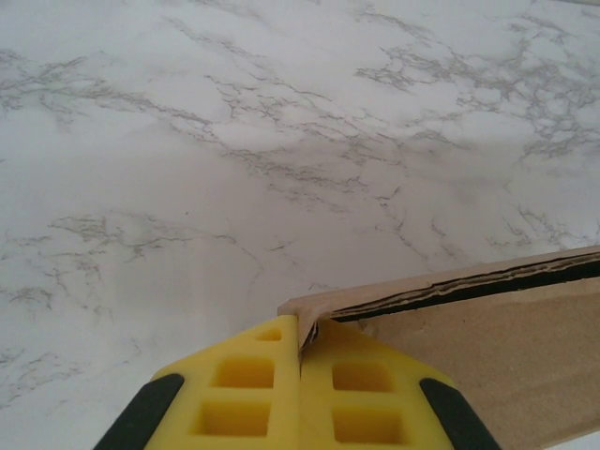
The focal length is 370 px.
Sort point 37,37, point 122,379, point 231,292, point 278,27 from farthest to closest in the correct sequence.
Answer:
1. point 278,27
2. point 37,37
3. point 231,292
4. point 122,379

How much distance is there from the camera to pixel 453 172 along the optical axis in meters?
0.36

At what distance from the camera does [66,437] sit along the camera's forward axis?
0.711 feet

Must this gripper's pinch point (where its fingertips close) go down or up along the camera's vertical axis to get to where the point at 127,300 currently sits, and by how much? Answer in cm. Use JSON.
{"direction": "down", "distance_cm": 2.4}

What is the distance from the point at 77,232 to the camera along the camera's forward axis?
26.4cm

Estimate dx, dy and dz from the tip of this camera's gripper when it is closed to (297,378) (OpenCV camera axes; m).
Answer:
(-0.001, -0.002, -0.030)

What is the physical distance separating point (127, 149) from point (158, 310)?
135 mm

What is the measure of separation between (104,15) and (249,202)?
238mm

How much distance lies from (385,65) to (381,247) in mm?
215

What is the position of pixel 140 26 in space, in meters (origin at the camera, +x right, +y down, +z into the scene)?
(-0.153, -0.190, 0.351)

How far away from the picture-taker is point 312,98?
1.179ft

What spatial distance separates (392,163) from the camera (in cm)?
34.9

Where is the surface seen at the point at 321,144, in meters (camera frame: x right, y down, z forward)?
(0.021, -0.073, 0.340)

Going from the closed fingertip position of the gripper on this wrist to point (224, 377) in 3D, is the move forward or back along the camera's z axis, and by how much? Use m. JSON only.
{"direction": "back", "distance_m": 0.025}

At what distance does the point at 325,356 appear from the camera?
7.2 cm

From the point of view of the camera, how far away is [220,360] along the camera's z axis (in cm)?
7.0

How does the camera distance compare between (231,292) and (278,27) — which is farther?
(278,27)

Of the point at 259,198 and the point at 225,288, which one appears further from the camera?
the point at 259,198

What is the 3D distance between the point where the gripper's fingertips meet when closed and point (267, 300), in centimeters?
18.2

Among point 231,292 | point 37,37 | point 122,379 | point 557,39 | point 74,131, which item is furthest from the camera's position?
point 557,39

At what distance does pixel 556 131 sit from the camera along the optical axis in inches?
16.38

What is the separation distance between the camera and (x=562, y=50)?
0.48 metres

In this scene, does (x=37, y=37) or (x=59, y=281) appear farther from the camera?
(x=37, y=37)

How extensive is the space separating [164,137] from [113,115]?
0.151ft

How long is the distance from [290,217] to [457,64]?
0.959ft

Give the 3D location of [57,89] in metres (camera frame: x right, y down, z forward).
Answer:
(-0.203, -0.113, 0.306)

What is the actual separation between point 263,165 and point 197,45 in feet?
0.48
